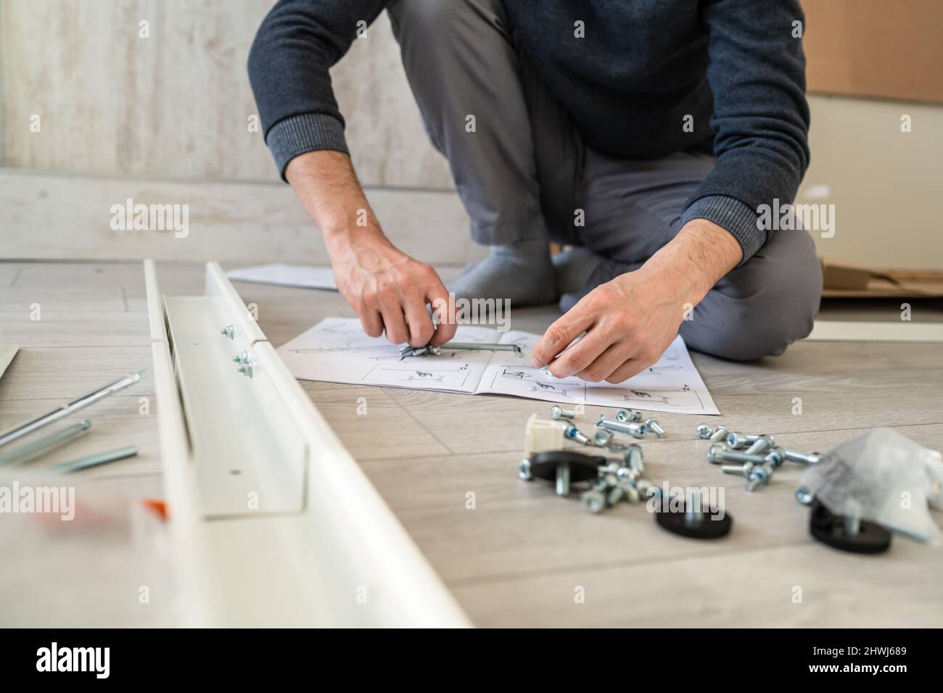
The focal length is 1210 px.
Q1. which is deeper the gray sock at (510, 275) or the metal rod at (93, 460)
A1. gray sock

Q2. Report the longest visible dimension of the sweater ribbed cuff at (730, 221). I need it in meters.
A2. 0.08

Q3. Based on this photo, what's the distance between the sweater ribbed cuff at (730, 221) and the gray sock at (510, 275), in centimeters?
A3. 47

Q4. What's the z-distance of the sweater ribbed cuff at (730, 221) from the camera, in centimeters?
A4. 114

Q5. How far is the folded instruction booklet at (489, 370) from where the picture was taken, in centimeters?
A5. 118

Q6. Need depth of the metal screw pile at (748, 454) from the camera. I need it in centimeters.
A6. 97

